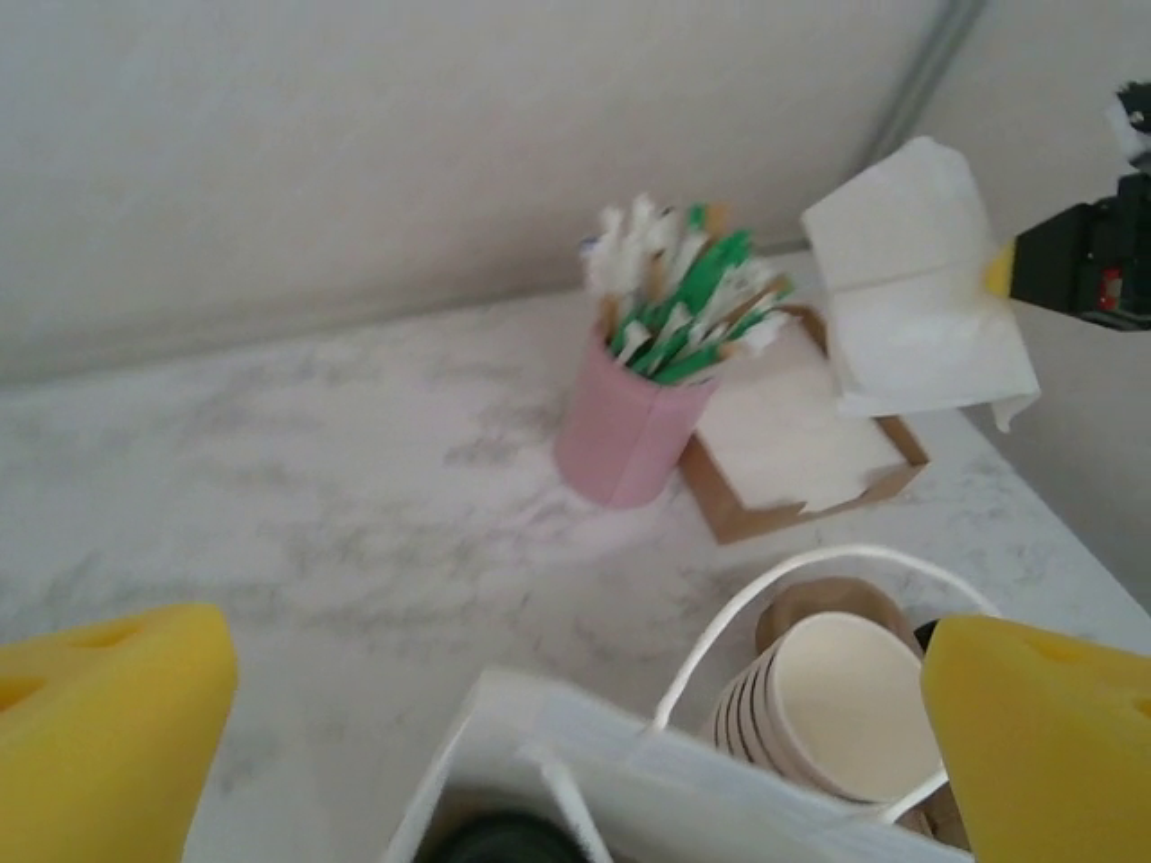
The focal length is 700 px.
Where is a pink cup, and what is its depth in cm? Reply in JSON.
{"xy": [624, 430], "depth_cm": 52.2}
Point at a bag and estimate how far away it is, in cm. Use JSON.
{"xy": [637, 790], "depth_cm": 27.6}
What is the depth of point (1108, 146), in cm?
64.4
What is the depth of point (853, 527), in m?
0.640
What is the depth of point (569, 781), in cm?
29.4
